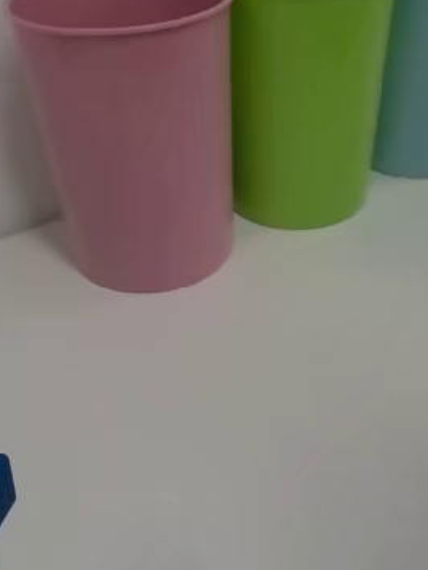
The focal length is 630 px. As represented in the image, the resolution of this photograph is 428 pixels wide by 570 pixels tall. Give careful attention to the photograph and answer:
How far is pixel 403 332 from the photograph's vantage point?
487 mm

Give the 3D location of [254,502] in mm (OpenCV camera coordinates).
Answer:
(25, 132, 380)

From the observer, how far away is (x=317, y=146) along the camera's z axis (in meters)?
0.551

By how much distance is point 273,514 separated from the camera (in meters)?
0.372

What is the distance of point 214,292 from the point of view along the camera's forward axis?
1.783ft

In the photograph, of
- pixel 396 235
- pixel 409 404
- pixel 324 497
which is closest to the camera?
pixel 324 497

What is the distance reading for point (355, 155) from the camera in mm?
577

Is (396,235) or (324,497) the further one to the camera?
(396,235)

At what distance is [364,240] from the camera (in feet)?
1.940

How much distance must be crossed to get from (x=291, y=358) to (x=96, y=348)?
6.01 inches

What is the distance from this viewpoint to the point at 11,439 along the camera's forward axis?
0.434m

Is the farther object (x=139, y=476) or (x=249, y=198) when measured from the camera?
(x=249, y=198)

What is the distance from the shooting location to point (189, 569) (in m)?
0.350

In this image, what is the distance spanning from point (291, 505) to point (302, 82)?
13.05 inches

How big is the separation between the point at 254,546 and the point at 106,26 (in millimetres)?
425

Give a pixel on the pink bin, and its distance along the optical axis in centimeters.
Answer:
(128, 126), 44.5 centimeters

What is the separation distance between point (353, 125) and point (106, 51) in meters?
0.241

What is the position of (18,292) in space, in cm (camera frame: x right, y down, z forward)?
(-17.0, 0.7, 56.0)
